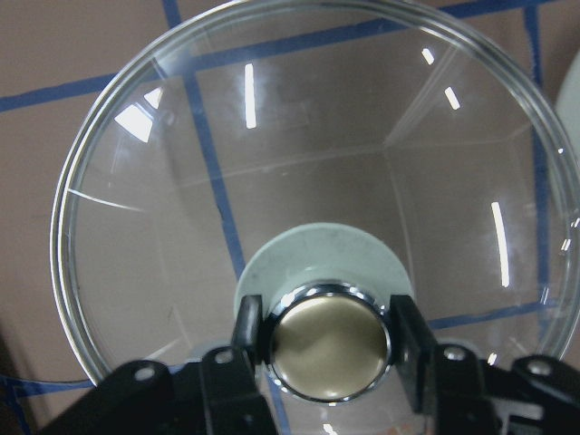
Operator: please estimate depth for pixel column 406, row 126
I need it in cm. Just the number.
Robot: 31.8
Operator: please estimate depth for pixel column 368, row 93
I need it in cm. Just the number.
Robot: 31.1
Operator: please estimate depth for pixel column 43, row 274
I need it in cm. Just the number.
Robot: 35.9
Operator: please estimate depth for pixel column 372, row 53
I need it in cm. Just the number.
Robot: 30.3
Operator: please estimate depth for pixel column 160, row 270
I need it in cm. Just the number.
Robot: 35.0
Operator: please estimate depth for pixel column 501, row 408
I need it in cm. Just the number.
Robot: 9.8
